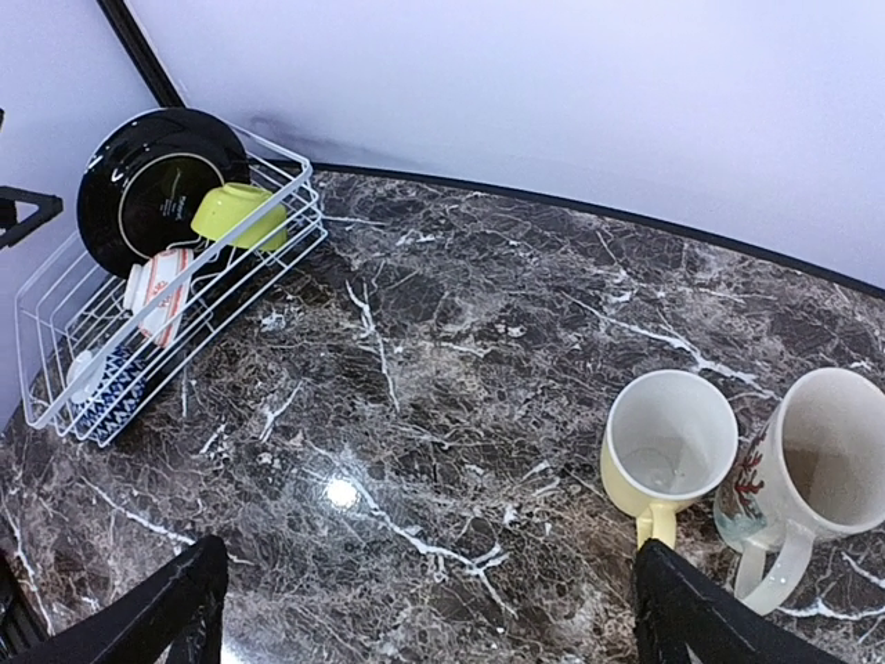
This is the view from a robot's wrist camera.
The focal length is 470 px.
In the picture, if the cream patterned mug seen at 830,464 slid a little to the left, would the sideways gap between the cream patterned mug seen at 830,464 and the yellow mug seen at 668,443 widen? -> no
From the camera, which is not to the left of the other, the yellow mug seen at 668,443 or the cream patterned mug seen at 830,464? -> the cream patterned mug
